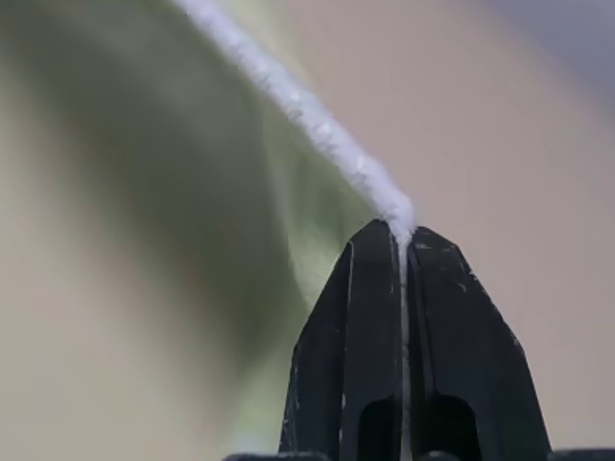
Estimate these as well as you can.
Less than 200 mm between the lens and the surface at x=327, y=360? yes
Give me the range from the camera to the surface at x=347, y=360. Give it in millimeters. Maybe 88 mm.
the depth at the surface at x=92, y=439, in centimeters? That's 24.5 cm.
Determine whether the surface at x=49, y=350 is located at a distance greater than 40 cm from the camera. no
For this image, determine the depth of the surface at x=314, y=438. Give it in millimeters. Maybe 79 mm.
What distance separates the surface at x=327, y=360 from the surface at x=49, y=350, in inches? They're about 7.8 in apart.
